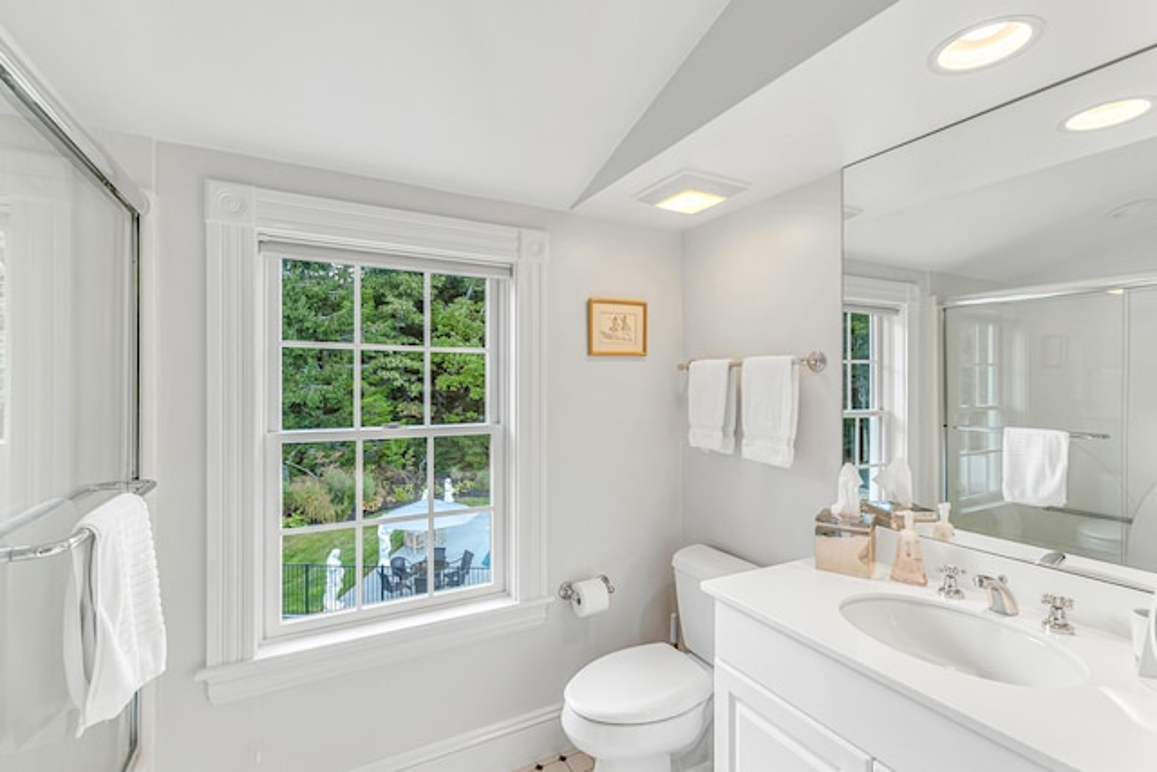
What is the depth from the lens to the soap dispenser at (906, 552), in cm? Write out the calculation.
Edge pixels: (912, 510), (897, 582)
True size across the line of sight ≈ 19.5 cm
Size in pixels = sqrt((912 - 897)^2 + (582 - 510)^2) = 74 px
Focal length ≈ 530 px
Depth = focal length * true size / size in pixels = 530 * 19.5 / 74 = 139.7 cm
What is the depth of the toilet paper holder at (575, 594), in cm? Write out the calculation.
Edge pixels: (558, 595), (613, 585)
True size across the line of sight ≈ 21.0 cm
Size in pixels = sqrt((613 - 558)^2 + (595 - 585)^2) = 56 px
Depth = focal length * true size / size in pixels = 530 * 21.0 / 56 = 198.8 cm
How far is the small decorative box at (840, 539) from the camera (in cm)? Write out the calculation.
Edge pixels: (829, 508), (829, 572)
True size across the line of sight ≈ 17.7 cm
Size in pixels = 572 - 508 = 64 px
Depth = focal length * true size / size in pixels = 530 * 17.7 / 64 = 146.6 cm
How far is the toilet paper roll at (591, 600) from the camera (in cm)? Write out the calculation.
Edge pixels: (591, 578), (591, 615)
True size across the line of sight ≈ 14.3 cm
Size in pixels = 615 - 578 = 37 px
Depth = focal length * true size / size in pixels = 530 * 14.3 / 37 = 204.8 cm
